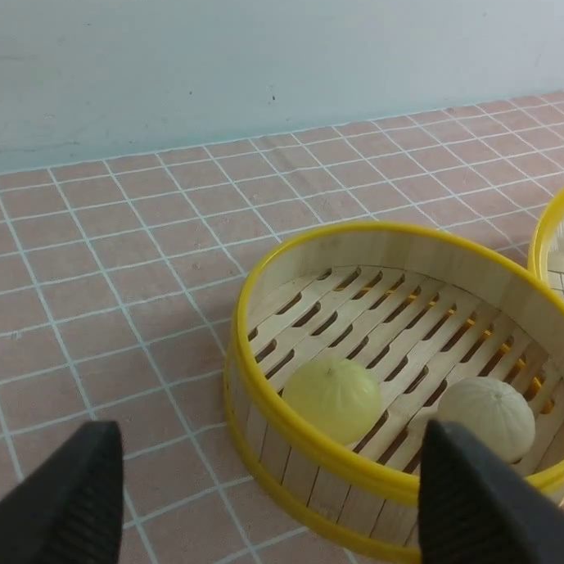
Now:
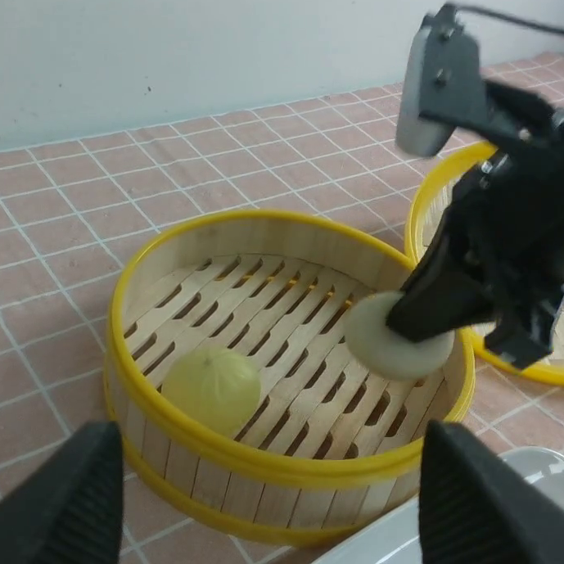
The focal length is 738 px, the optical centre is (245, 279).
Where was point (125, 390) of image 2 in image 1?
[247, 393]
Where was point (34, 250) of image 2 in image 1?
[160, 252]
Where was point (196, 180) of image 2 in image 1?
[316, 189]
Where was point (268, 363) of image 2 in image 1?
[386, 378]
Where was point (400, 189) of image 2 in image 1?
[526, 206]
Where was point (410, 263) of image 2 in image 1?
[539, 284]
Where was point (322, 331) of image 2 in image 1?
[442, 348]
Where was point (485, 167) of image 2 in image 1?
moved
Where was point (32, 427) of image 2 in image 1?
[154, 423]
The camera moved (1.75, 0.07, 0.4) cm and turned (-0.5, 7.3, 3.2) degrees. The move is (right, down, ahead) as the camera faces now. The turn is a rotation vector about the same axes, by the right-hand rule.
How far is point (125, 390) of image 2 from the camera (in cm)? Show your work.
In image 1: (247, 393)
Lens distortion: small
Without the rotation = (247, 393) rotated by (0.5, -7.3, -3.2) degrees = (159, 390)
Disparity in x = 159 − 125 = 34 px
Pixels from centre = 159 − 245 = -86 px
Depth = (focal length × move right − pixels from centre × move ahead) ÷ disparity = (738 × 1.75 − (-86) × 0.4) ÷ 34 = (1291.5 − (-34.4)) ÷ 34 = 1325.9 ÷ 34 = 39.0 cm
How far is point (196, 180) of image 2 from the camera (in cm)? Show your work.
In image 1: (316, 189)
Lens distortion: small
Without the rotation = (316, 189) rotated by (0.5, -7.3, -3.2) degrees = (217, 182)
Disparity in x = 217 − 196 = 21 px
Pixels from centre = 217 − 245 = -28 px
Depth = (focal length × move right − pixels from centre × move ahead) ÷ disparity = (738 × 1.75 − (-28) × 0.4) ÷ 21 = (1291.5 − (-11.2)) ÷ 21 = 1302.7 ÷ 21 = 62.0 cm
